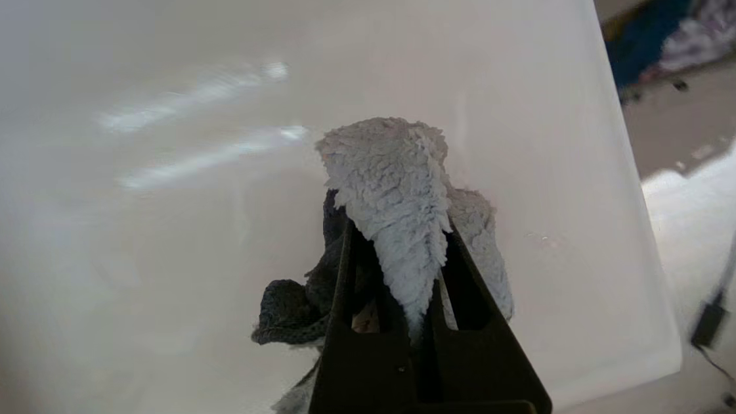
What is the distance between the camera and the spot at pixel (224,180)?
Answer:
Approx. 241 millimeters.
I want to know how far the spot at pixel (454,102) is from the camera.
Answer:
Approx. 239 millimeters.
Can you tell how far the spot at pixel (8,317) is from the camera?
Answer:
Approx. 245 millimeters.
Distance, the spot at pixel (224,180) to the spot at pixel (91,92)?
Answer:
Approx. 88 millimeters.
